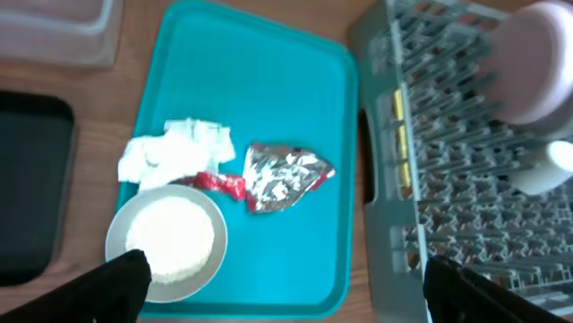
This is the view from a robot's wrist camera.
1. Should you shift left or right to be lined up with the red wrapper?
With respect to the fingers, the red wrapper is located on the left.
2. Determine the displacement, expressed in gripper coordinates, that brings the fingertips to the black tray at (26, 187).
In the end effector's own frame, reaching the black tray at (26, 187) takes a move of 0.282 m left, 0.089 m down and 0.196 m forward.
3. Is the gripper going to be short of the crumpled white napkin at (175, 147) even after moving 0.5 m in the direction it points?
Nope
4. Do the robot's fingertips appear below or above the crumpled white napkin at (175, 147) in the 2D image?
In the 2D image, the robot's fingertips are below the crumpled white napkin at (175, 147).
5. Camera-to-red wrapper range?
Along the camera's viewing axis, the red wrapper is 0.371 m out.
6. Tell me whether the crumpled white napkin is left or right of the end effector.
Aligning the TCP with the crumpled white napkin requires a shift to the left.
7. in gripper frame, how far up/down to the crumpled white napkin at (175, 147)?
The TCP, moving up or down in the gripper frame to center on the crumpled white napkin at (175, 147), needs to go 0.058 m down.
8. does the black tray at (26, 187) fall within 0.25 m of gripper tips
Nope
